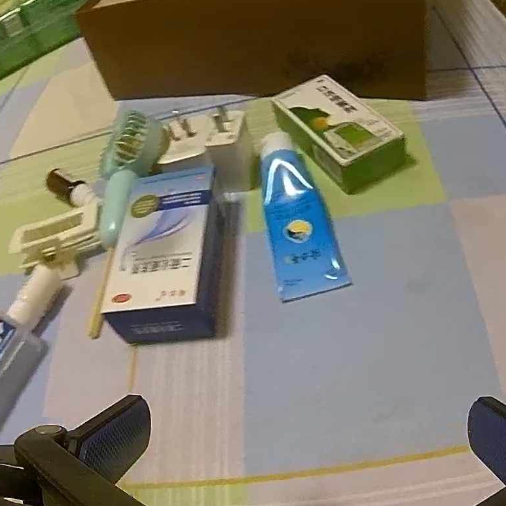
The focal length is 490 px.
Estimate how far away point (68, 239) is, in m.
0.345
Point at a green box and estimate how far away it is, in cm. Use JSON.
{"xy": [351, 142], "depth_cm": 34.7}
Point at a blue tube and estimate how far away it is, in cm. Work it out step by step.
Pixel: (308, 263)
Edges: (265, 221), (324, 205)
Apparent size = √((324 - 265)² + (221 - 205)²) = 61 px
True size ≈ 4.2 cm
Depth = focal length × true size / apparent size = 490 × 4.2 / 61 = 33.7 cm
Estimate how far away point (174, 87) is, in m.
0.460
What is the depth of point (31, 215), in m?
0.411
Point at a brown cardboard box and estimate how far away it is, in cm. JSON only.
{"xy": [271, 3], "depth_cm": 35.8}
